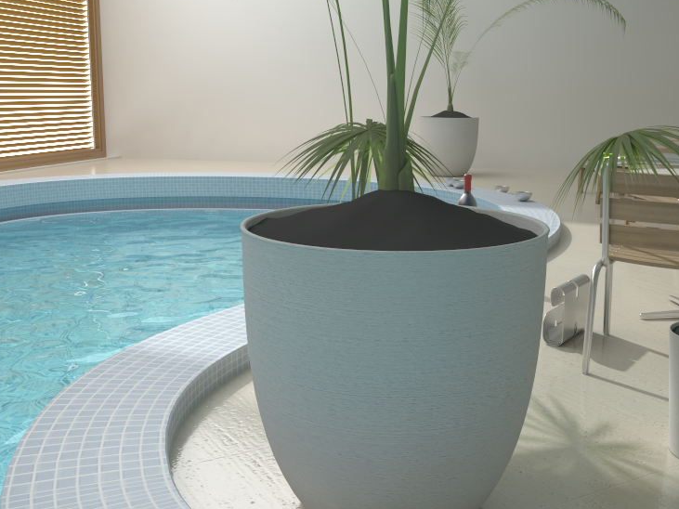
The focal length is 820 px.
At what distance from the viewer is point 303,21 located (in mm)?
10203

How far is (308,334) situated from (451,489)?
16.9 inches

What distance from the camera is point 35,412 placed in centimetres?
311

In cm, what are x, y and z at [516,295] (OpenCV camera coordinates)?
(34, 8, 157)

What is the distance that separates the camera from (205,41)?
10617 mm

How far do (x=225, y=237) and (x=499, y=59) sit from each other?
4579mm

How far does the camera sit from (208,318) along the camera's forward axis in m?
3.12

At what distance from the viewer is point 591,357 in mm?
2905

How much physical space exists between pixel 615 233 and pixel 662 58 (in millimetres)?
7267

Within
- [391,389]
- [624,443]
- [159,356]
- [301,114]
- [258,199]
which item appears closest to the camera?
[391,389]

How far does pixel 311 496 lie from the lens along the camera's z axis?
171cm

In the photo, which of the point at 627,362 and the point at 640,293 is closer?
the point at 627,362

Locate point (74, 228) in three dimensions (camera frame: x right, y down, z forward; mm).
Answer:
(-2271, -230, 7168)

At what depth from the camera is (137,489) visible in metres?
1.80

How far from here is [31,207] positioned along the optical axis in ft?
25.4

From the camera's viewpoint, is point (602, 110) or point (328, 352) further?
point (602, 110)

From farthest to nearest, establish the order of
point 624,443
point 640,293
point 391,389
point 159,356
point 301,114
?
1. point 301,114
2. point 640,293
3. point 159,356
4. point 624,443
5. point 391,389

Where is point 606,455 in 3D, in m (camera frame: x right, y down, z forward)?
(0.69, 0.52, 2.13)

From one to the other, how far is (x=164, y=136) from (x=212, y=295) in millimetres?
6659

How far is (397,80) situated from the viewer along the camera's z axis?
1707 millimetres

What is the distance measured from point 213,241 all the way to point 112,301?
191 centimetres

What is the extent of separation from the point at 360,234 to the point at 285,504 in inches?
26.3

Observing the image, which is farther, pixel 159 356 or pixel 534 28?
pixel 534 28
